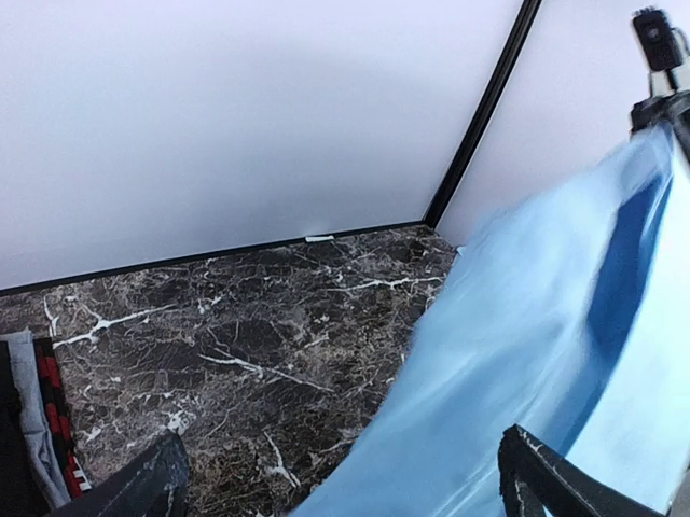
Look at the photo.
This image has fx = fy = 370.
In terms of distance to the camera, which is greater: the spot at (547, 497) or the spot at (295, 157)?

spot at (295, 157)

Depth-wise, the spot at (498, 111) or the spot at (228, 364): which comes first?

spot at (228, 364)

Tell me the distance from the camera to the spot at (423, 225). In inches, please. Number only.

35.6

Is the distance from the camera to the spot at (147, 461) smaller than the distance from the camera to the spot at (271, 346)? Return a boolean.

true

